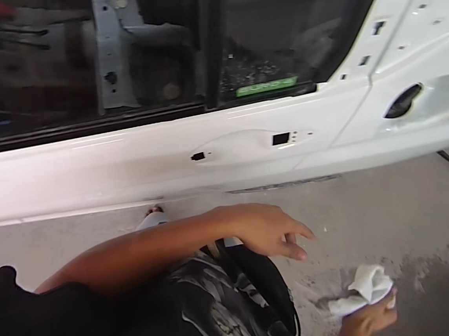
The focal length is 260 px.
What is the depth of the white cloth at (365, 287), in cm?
53.5
